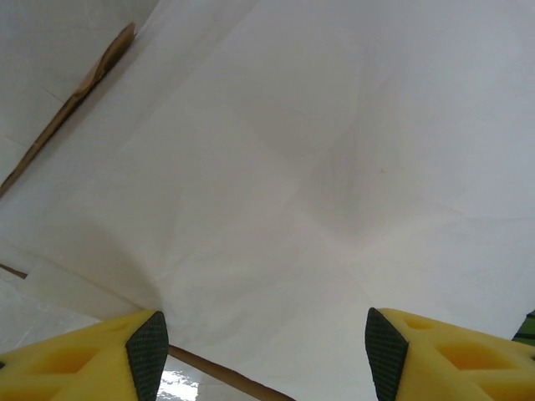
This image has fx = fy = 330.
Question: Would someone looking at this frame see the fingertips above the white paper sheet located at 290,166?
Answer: No.

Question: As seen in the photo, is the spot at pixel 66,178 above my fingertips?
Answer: Yes.

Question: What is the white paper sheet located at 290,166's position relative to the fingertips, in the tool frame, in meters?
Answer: That's 0.007 meters to the right, 0.041 meters up and 0.018 meters forward.

